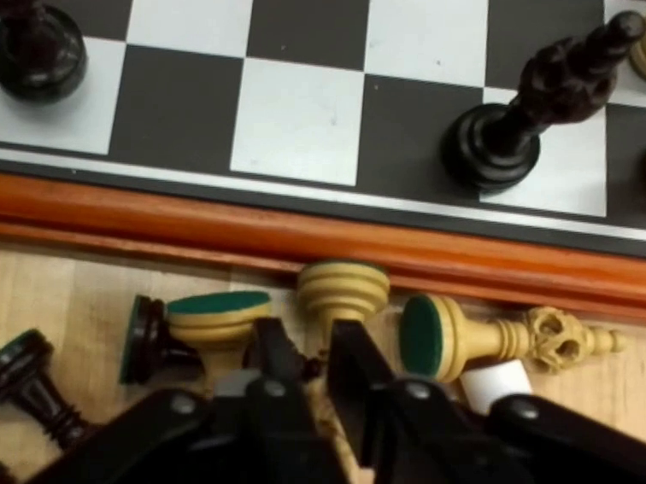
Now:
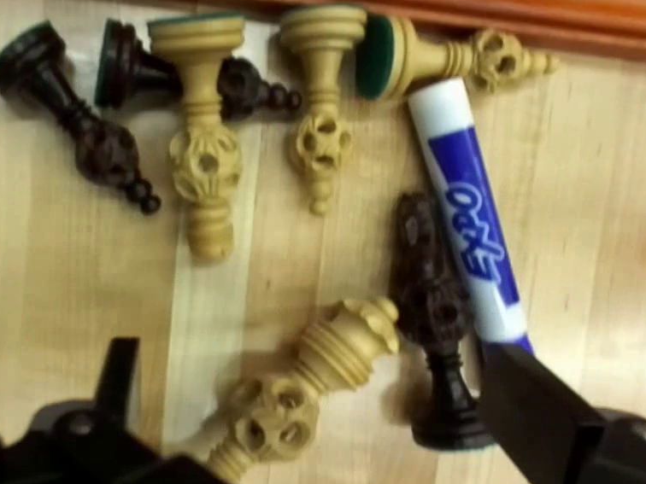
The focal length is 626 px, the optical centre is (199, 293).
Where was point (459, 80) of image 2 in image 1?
[516, 362]
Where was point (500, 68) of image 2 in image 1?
[561, 351]
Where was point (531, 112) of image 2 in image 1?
[603, 390]
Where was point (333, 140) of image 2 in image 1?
hidden
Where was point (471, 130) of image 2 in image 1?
hidden
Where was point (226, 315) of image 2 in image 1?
out of view
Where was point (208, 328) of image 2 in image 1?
out of view
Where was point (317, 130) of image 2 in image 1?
hidden
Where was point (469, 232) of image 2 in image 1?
out of view
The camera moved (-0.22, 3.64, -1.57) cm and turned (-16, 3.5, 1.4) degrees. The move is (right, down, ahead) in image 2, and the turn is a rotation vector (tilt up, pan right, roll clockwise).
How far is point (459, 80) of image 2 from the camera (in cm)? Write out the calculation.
In image 1: (516, 362)
Lens distortion: small
With the camera's turn undone = (516, 362) rotated by (16, -3.5, -1.4) degrees = (471, 179)
Disparity in y = 179 - 80 = 99 px
Pixels from centre = 179 - 293 = -114 px
Depth = (focal length * move down - pixels from centre * move ahead) / disparity = (626 * 3.64 - (-114) * (-1.57)) / 99 = (2278.64 - 178.98) / 99 = 2099.66 / 99 = 21.2 cm
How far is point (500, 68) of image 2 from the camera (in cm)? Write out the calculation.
In image 1: (561, 351)
Lens distortion: small
With the camera's turn undone = (561, 351) rotated by (16, -3.5, -1.4) degrees = (516, 167)
Disparity in y = 167 - 68 = 99 px
Pixels from centre = 167 - 293 = -126 px
Depth = (focal length * move down - pixels from centre * move ahead) / disparity = (626 * 3.64 - (-126) * (-1.57)) / 99 = (2278.64 - 197.82) / 99 = 2080.82 / 99 = 21.0 cm
